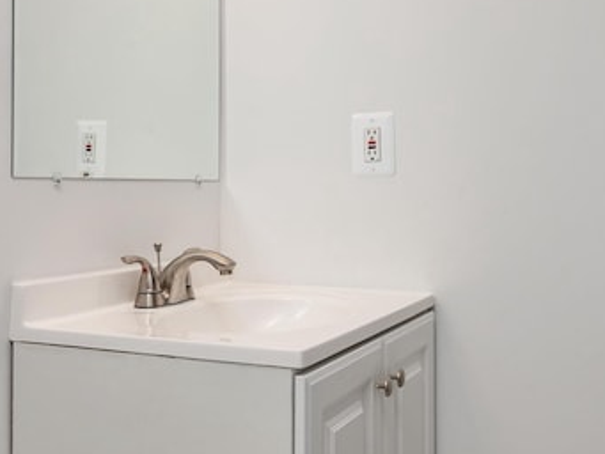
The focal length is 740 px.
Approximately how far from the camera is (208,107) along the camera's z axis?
5.51 ft

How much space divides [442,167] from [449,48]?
0.79 ft

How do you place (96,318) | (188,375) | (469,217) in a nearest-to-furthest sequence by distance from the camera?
(188,375) → (96,318) → (469,217)

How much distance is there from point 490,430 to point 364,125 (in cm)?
67

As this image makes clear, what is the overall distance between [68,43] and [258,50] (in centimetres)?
48

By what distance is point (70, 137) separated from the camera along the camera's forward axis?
1317 millimetres

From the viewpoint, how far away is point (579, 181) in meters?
1.39

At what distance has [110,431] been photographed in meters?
1.07

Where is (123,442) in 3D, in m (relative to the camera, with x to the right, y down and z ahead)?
(-0.25, 0.31, 1.06)

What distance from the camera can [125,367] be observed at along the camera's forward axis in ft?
3.49

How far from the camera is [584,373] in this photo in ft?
4.59

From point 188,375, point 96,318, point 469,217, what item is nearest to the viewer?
point 188,375

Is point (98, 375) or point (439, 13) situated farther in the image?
point (439, 13)

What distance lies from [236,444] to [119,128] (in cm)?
72

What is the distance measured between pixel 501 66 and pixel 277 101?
495 millimetres

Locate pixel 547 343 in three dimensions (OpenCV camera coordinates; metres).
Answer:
(0.47, 0.22, 1.43)

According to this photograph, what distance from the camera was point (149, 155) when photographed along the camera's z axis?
4.97 feet

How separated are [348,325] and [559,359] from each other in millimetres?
515

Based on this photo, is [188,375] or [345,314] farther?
[345,314]

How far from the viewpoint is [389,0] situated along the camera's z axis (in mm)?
1534

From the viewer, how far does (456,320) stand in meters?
1.50

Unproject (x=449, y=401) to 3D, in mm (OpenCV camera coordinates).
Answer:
(298, 352, 1506)

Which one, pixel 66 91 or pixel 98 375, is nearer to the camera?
pixel 98 375
